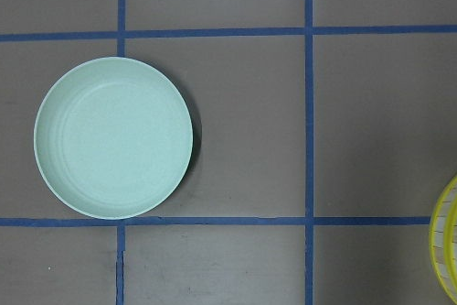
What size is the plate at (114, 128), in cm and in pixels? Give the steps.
Actual size ≈ 19.9 cm
Edge pixels: (113, 57), (113, 218)
Size in pixels = 218 − 57 = 161 px
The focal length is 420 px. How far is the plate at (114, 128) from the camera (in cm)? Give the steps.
Depth = focal length × actual size / size in pixels = 420 × 19.9 / 161 = 51.9 cm
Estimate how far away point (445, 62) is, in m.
0.527
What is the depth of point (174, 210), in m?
0.541
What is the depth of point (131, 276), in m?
0.543
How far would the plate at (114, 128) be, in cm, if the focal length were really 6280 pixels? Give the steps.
Depth = focal length × actual size / size in pixels = 6280 × 19.9 / 161 = 776.2 cm
